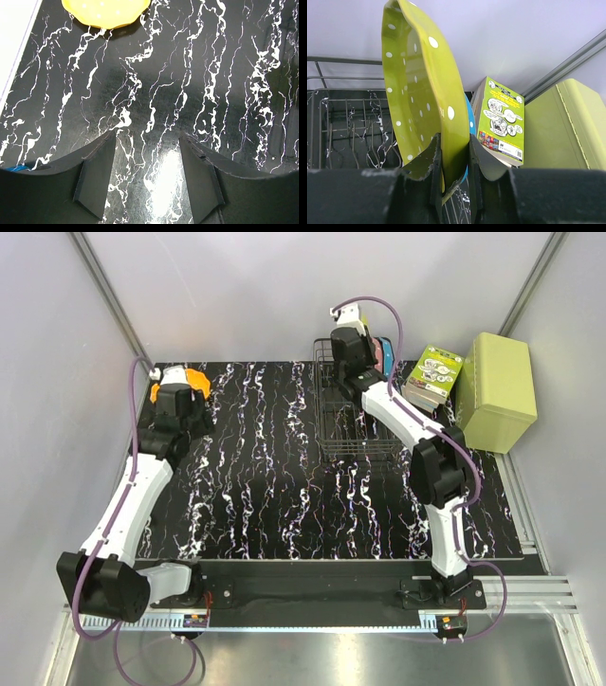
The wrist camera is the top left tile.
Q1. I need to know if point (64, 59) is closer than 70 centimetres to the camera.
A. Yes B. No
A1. A.

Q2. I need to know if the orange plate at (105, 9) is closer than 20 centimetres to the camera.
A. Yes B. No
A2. B.

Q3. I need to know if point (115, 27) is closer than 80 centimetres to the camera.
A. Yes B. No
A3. A.

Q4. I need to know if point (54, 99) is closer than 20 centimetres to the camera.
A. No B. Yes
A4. A.

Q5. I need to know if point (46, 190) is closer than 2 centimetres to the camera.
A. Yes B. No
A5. B.

